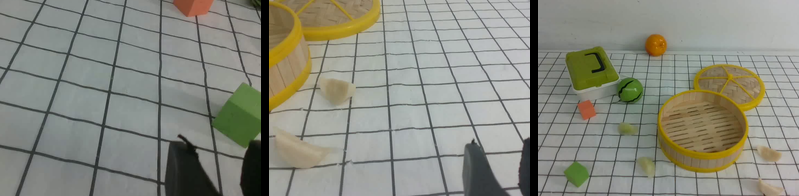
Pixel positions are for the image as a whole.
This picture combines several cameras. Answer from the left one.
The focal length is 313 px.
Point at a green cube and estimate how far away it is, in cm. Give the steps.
Location: (245, 114)
Edges: (229, 137), (260, 92)
Span in pixels = √((260 − 229)² + (137 − 92)²) = 55 px
Real span ≈ 4.7 cm
Distance from the camera = focal length × real span / span in pixels = 313 × 4.7 / 55 = 26.7 cm
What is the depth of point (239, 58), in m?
0.37
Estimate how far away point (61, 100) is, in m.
0.27
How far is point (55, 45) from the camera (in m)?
0.33
